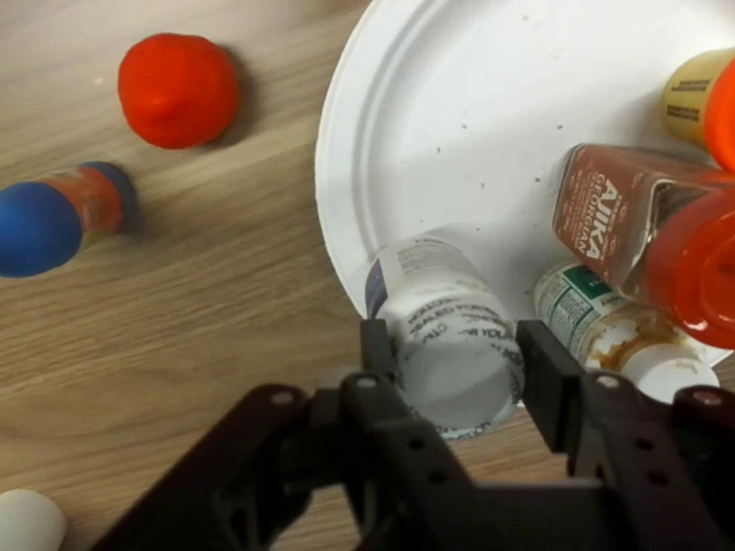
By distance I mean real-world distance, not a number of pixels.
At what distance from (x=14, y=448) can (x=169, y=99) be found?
23.3 centimetres

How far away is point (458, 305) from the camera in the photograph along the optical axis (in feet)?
0.535

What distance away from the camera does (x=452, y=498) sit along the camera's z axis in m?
0.083

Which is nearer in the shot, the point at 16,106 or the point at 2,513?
the point at 16,106

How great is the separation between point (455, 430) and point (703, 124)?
136 mm

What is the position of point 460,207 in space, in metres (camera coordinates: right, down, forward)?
(0.042, -0.031, 0.256)

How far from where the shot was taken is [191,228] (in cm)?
26.3

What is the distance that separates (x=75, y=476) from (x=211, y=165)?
0.201 meters

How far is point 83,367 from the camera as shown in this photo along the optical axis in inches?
11.43

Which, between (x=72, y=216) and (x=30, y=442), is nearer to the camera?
(x=72, y=216)

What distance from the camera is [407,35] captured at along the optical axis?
0.220 metres

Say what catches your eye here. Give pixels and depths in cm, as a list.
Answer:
- small white bottle (579, 314): 21.5 cm

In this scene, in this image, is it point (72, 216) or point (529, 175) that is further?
point (529, 175)

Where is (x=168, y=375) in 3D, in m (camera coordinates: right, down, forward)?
(-0.105, 0.052, 0.291)

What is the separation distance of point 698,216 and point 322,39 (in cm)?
15.7

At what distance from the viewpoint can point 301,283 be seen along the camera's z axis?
0.892 ft

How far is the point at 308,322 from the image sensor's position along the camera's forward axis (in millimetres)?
279

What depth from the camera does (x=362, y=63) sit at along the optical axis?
0.722 ft
